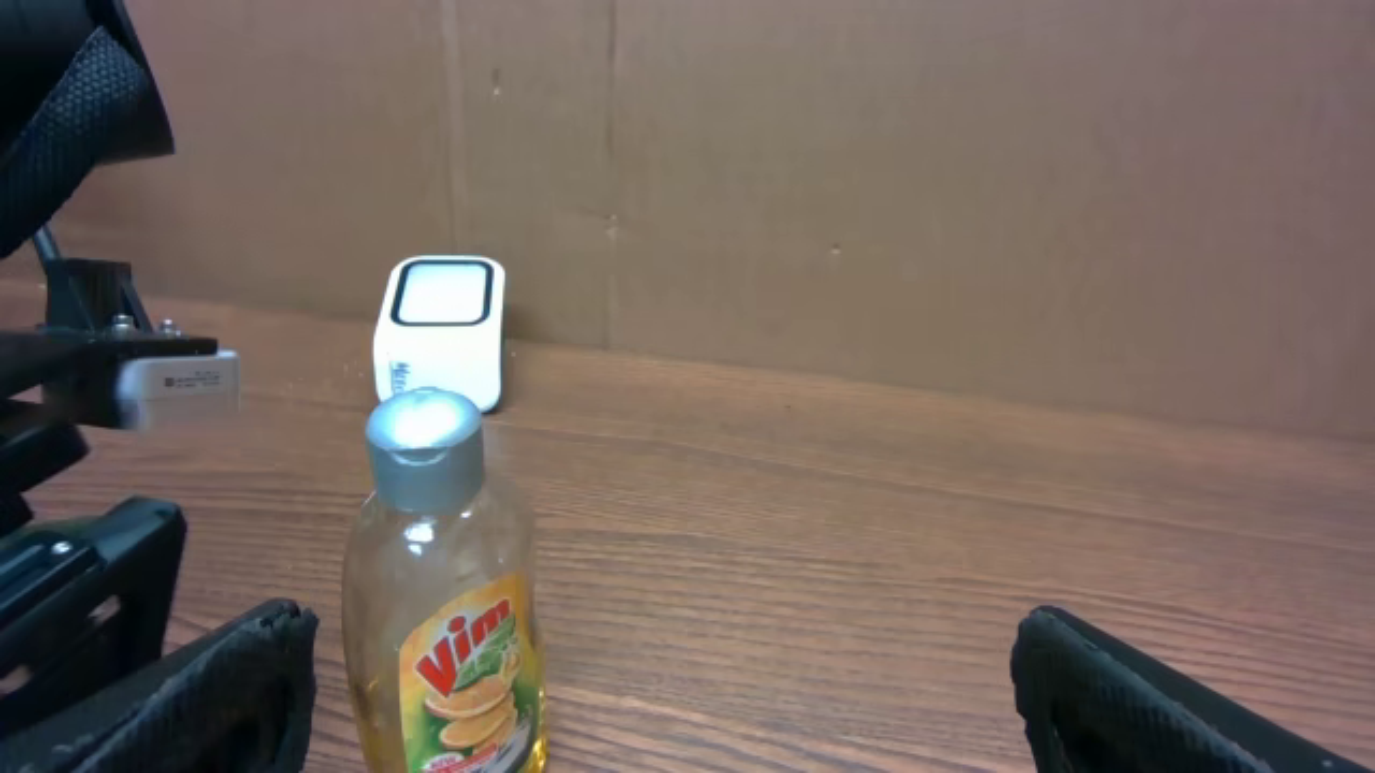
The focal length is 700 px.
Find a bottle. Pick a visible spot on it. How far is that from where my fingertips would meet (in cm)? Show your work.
Where the fingertips would meet: pixel (680, 639), depth ≈ 9.5 cm
Bottle: pixel (441, 632), depth ≈ 20.4 cm
Ahead = object depth - fingertip depth = 20.4 - 9.5 = 10.9 cm
Right of the fingertips ≈ -7.0 cm
Down from the fingertips ≈ 3.8 cm
Distance = √(ahead² + right² + down²) = √(10.9² + (-7.0)² + 3.8²) = 13.5 cm
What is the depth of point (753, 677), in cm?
32.0
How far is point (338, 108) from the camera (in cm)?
61.3
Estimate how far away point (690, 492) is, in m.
0.452
